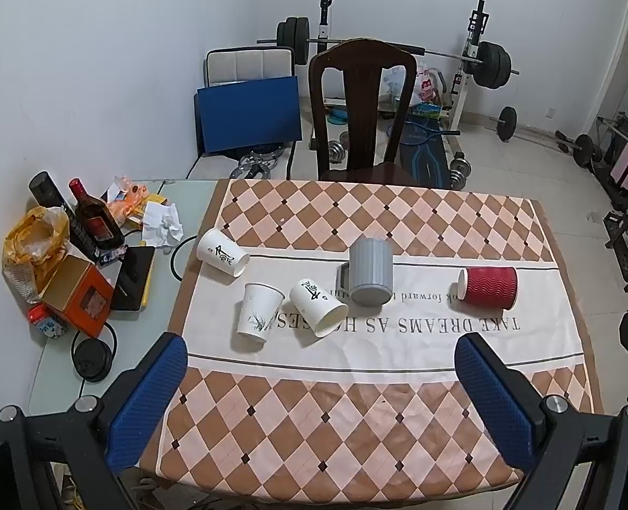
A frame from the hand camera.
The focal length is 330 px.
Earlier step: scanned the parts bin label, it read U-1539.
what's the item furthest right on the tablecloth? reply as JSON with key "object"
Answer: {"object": "red ribbed paper cup"}
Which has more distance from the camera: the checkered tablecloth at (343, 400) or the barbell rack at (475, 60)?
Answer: the barbell rack
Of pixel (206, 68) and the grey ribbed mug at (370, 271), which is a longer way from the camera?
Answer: pixel (206, 68)
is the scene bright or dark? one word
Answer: Bright
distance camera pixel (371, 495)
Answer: 15.7 inches
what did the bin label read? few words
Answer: It read U-1539
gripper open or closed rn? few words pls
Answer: Open, fingers wide apart
